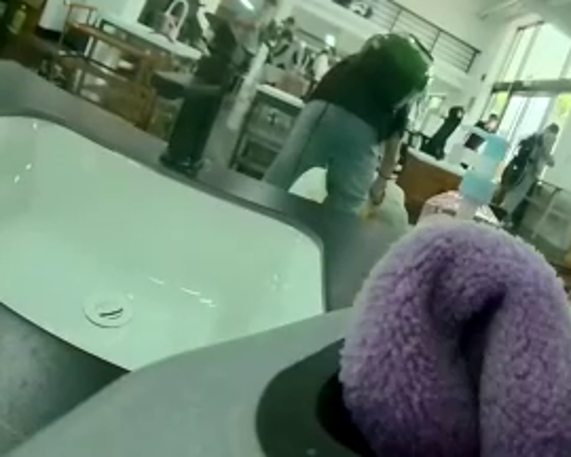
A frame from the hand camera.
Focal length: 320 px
**I need to know which is nearer the camera, pixel (180, 202) or pixel (256, 288).**
Pixel (256, 288)

**Any idea how far pixel (544, 115) is from pixel (163, 185)? Give it in mm.**
Approx. 5218mm

**Which sits closer to the camera, pixel (544, 115) or pixel (163, 185), in this frame?**
Pixel (163, 185)

**How much distance separates the camera from pixel (472, 20)? Give it in mm.**
Approx. 3755mm

**Find the distance between pixel (208, 265) and the camera. Give it in mm.**
Approx. 334mm

**pixel (153, 117) further than 2000mm from cam
Return a boolean.**
True

**Say how far pixel (256, 288) is from pixel (153, 117). Give it in mm.**
Approx. 2591mm

